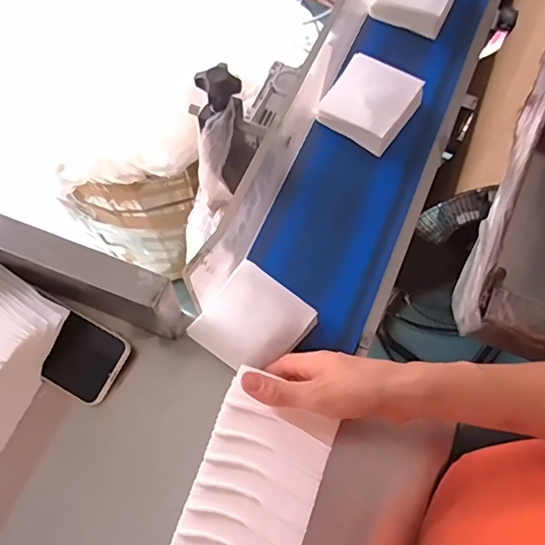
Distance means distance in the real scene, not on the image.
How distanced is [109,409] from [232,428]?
17.1 centimetres

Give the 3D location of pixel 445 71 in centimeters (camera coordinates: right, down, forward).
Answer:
(22.0, -25.4, 68.0)

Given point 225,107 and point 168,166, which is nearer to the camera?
point 225,107

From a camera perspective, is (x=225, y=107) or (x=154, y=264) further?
(x=154, y=264)

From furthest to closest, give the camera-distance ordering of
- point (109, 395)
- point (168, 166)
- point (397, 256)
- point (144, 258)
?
point (144, 258) → point (168, 166) → point (397, 256) → point (109, 395)

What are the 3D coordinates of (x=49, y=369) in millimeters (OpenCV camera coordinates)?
(-221, 97, 496)

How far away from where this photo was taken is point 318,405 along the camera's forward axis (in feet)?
1.26

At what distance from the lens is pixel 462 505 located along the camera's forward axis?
0.38m

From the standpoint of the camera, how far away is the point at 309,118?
0.63 meters

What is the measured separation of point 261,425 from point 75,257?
0.722ft

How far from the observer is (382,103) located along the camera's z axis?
0.61 metres

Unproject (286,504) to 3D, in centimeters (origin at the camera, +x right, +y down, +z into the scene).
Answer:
(1.1, 18.0, 38.4)

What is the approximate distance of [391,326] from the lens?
141.9 cm

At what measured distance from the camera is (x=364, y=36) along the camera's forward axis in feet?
2.27

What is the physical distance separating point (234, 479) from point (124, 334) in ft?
0.70

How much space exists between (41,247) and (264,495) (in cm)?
28.5

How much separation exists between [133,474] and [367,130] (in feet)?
1.48

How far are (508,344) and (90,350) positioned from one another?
0.40 meters

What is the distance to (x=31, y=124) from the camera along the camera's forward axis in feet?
3.35

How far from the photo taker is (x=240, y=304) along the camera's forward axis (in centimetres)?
50.3

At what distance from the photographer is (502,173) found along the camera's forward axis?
0.56 metres

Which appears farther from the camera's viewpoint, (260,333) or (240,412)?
(260,333)

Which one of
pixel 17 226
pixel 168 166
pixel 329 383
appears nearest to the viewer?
pixel 329 383
